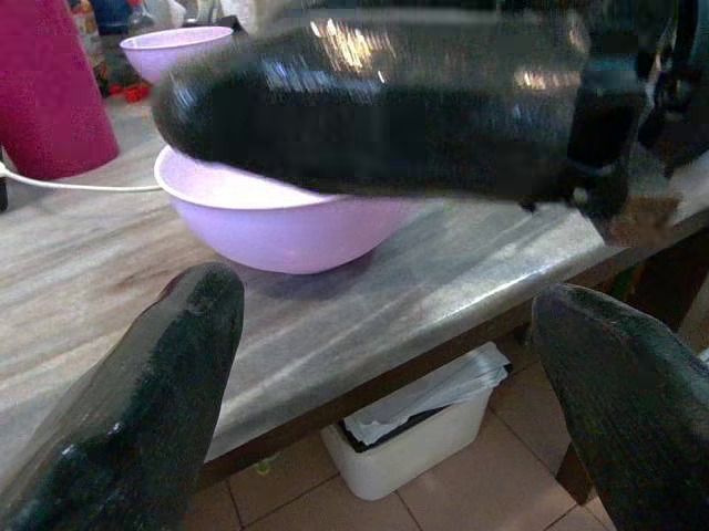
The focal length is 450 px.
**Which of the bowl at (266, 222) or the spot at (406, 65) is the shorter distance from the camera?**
spot at (406, 65)

